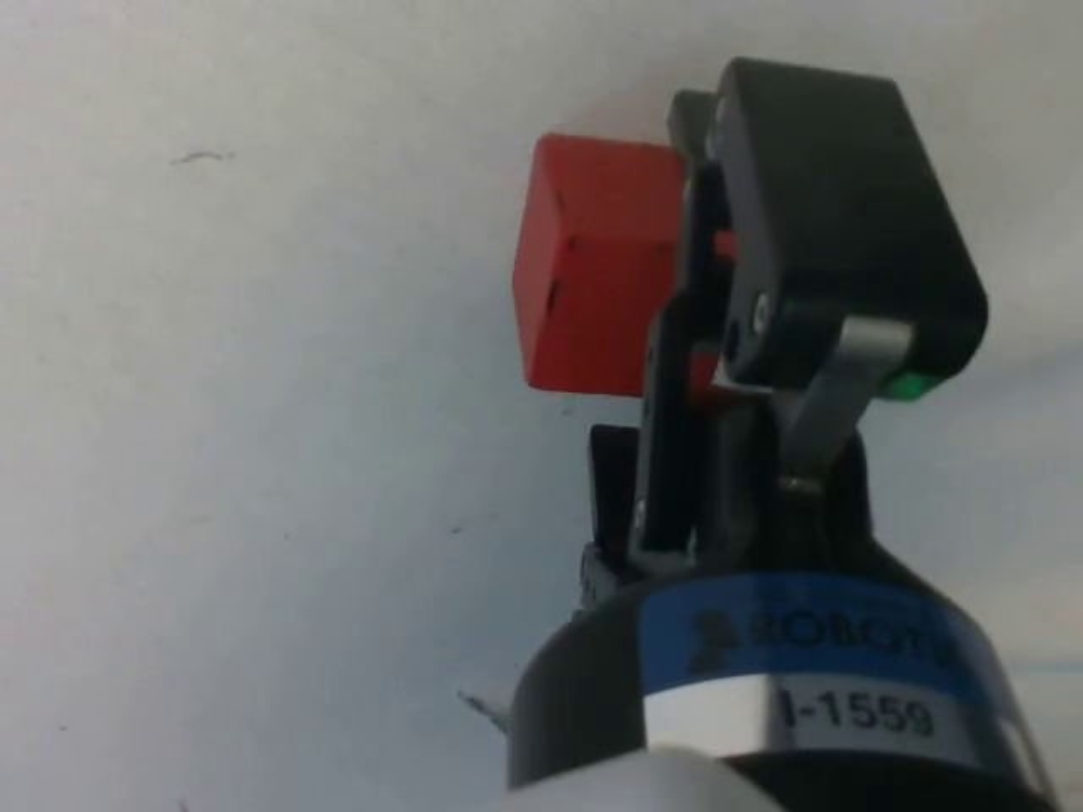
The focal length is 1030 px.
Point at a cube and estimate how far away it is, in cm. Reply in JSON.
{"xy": [586, 269], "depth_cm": 23.7}
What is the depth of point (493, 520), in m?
0.37
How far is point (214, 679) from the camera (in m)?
0.41
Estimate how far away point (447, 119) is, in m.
0.26
